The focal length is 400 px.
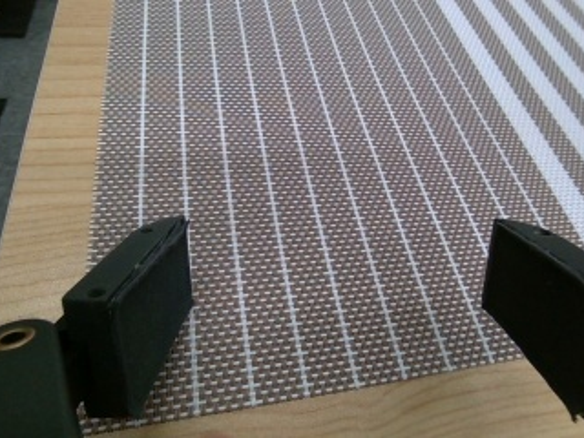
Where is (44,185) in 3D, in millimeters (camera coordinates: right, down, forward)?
(-73, -10, 118)

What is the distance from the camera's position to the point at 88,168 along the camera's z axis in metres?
0.123

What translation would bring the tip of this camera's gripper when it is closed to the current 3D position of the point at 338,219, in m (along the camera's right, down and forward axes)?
(0.002, -0.007, 0.010)

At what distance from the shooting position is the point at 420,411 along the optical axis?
97 millimetres

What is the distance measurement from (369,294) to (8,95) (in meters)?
1.107

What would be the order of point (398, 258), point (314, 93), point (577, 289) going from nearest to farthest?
point (577, 289) < point (398, 258) < point (314, 93)

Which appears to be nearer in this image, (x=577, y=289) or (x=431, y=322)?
(x=577, y=289)

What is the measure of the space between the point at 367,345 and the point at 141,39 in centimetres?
14.0

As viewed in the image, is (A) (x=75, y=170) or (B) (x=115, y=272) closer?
(B) (x=115, y=272)

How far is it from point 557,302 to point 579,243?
0.249 ft

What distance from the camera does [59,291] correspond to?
0.104 metres

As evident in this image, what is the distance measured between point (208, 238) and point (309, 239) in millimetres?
29

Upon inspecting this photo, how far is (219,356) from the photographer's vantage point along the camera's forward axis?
0.099m

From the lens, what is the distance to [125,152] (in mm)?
127

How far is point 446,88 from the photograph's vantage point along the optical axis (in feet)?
0.535

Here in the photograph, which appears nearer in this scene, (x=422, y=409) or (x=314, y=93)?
(x=422, y=409)

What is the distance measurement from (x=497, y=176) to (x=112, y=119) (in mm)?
136

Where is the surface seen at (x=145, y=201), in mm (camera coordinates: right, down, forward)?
(-44, -5, 119)

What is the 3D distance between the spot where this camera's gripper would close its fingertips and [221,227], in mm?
34

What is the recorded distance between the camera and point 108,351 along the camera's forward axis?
6.3 cm

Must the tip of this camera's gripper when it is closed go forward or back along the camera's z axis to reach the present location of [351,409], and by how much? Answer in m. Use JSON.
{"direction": "back", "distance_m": 0.017}

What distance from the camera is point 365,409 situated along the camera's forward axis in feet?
0.316

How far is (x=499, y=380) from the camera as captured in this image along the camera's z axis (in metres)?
0.103

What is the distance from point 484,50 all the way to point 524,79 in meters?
0.023

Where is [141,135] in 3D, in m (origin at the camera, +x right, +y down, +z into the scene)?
(-0.049, -0.027, 0.131)

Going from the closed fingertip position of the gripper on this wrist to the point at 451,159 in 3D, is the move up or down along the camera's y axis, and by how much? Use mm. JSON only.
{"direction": "up", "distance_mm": 29}

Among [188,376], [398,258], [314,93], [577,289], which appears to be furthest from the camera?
[314,93]
